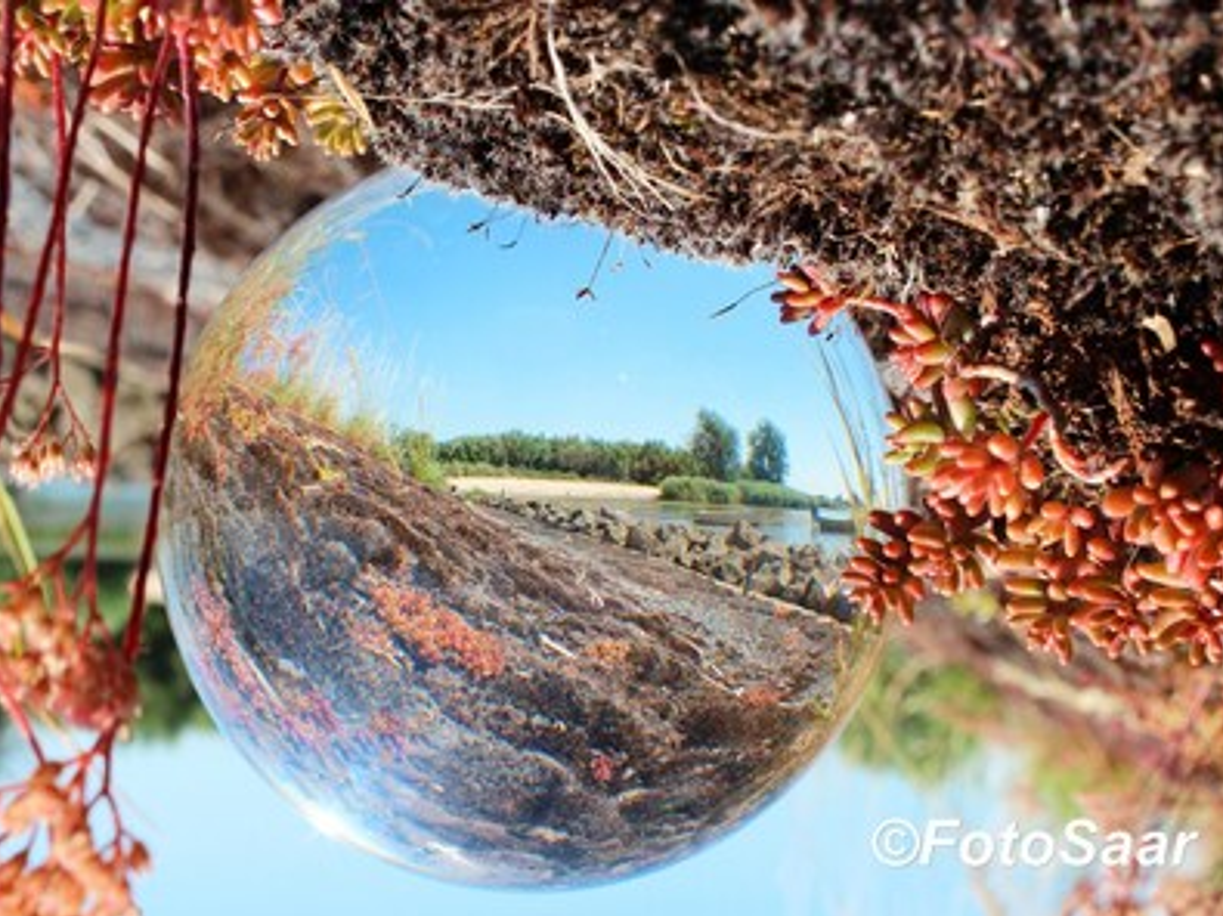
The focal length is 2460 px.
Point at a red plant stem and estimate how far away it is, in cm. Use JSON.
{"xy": [178, 360], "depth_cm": 22.5}
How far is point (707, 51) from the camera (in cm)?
22.6
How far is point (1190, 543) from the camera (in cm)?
24.9
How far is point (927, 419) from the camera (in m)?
0.262
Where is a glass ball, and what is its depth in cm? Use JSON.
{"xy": [515, 540], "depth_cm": 27.2}
